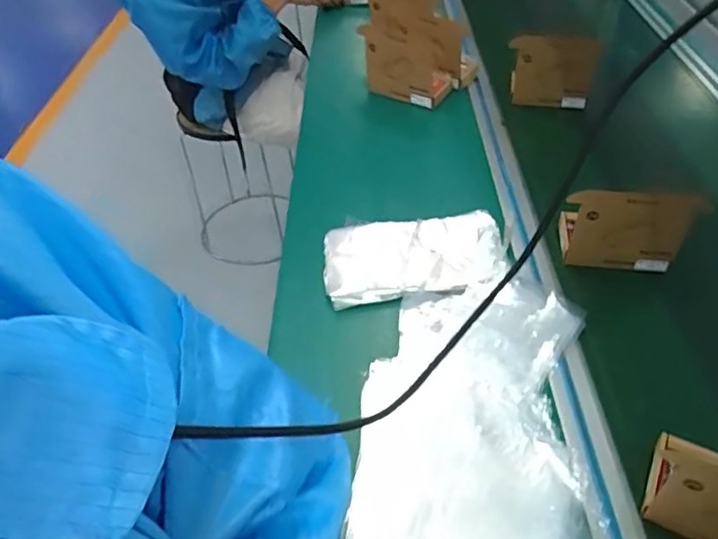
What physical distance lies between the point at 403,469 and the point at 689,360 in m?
0.40

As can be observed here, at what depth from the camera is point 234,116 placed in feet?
5.00

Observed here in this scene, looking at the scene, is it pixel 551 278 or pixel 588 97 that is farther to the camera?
pixel 588 97

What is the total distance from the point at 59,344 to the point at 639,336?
0.69 m

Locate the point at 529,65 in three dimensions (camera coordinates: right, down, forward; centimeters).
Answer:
(29.0, -34.4, 96.6)

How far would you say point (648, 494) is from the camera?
47.9 centimetres

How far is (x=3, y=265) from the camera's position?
195 mm

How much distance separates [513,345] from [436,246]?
0.16 metres

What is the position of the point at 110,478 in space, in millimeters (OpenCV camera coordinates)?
(-72, 61, 182)

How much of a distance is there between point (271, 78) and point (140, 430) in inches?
59.56

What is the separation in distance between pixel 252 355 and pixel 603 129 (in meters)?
0.93

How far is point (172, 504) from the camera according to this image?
10.51 inches

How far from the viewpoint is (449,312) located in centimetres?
67.7

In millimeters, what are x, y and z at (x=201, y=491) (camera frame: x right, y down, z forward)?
(-73, 104, 286)

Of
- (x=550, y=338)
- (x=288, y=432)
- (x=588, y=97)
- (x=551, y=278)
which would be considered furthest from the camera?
(x=588, y=97)

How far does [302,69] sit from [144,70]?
0.41m

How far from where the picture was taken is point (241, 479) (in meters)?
0.30

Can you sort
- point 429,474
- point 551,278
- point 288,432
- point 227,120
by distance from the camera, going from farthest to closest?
point 227,120, point 551,278, point 429,474, point 288,432

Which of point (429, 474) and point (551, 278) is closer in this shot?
point (429, 474)

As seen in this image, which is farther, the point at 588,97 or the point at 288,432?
the point at 588,97

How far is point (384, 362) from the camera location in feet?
2.09

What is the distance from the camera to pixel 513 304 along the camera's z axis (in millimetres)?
672

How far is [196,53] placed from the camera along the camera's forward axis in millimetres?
1304
